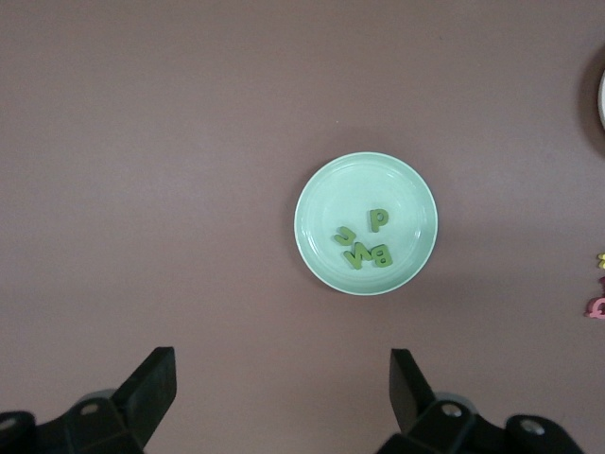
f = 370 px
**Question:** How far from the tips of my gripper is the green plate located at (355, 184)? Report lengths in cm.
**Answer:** 39.3

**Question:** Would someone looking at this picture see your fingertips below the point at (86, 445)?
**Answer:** no

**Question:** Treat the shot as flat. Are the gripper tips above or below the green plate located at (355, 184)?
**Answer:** below

